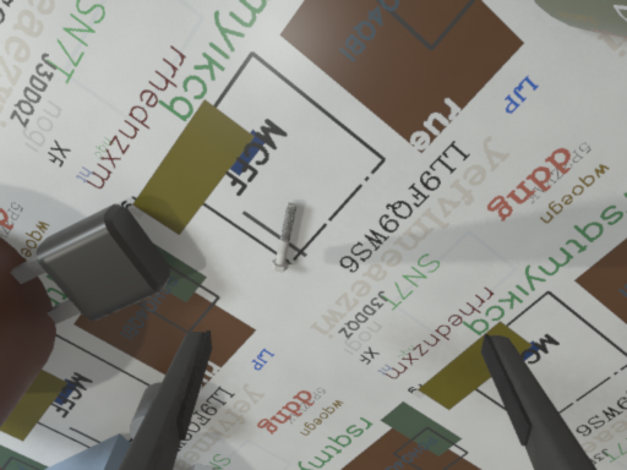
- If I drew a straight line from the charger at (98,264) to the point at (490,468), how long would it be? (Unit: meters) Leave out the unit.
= 0.222
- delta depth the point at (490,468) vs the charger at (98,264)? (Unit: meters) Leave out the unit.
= 0.078
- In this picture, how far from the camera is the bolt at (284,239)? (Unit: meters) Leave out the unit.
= 0.197
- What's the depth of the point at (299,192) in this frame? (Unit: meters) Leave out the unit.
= 0.193
